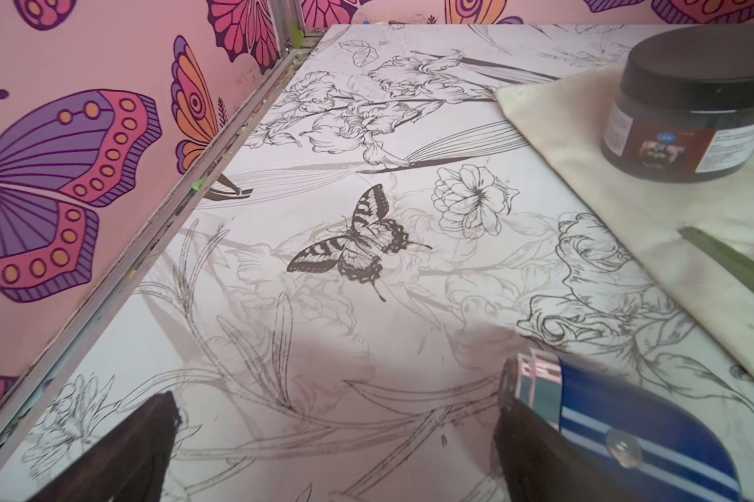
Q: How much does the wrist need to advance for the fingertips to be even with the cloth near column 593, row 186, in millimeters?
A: 135
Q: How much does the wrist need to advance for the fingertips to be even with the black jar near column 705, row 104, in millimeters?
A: 112
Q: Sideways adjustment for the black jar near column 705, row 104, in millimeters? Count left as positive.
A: -187
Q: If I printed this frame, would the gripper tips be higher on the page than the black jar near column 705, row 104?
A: no
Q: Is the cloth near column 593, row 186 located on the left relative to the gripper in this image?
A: no
